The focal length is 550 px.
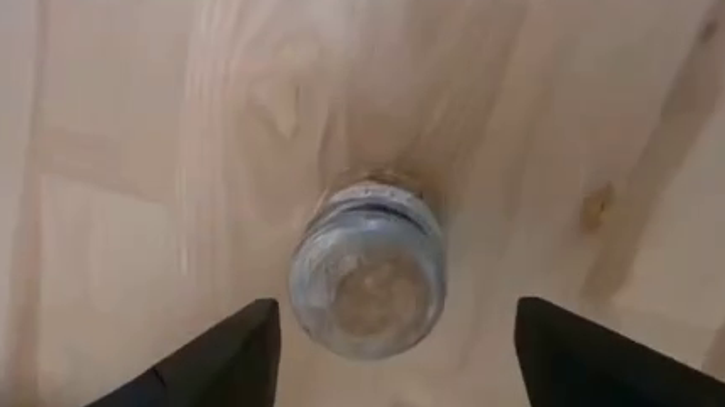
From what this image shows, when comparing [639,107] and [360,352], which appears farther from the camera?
[639,107]

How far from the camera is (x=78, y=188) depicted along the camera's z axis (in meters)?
0.179

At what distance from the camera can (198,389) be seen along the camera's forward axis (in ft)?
0.215

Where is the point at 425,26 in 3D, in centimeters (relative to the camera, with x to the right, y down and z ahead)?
(1.7, -4.9, 15.6)

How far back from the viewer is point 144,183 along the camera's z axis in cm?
17.7

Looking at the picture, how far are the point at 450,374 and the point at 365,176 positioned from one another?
7.7 centimetres

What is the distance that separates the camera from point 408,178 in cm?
17.0

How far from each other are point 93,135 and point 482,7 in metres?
0.125

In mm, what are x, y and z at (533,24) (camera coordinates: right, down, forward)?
(46, -49, 154)

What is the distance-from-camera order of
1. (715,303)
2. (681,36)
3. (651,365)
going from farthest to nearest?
(715,303), (681,36), (651,365)

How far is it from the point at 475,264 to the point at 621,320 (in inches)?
2.02

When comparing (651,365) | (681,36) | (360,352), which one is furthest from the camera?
(681,36)

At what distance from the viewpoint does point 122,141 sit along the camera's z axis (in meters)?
0.173

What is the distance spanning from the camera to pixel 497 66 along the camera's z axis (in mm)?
158

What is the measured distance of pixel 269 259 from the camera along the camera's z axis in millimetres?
182

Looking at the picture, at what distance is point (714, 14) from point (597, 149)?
0.044 m

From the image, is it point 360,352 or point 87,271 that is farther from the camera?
point 87,271

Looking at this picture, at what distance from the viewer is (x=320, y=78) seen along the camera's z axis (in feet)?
0.534

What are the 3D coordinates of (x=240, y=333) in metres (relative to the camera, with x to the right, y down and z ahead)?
(-0.019, 0.020, 0.084)

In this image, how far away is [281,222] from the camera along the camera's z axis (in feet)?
0.583

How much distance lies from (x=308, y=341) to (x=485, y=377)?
0.208 ft

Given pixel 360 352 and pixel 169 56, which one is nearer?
pixel 360 352

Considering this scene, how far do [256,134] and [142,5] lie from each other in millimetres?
49
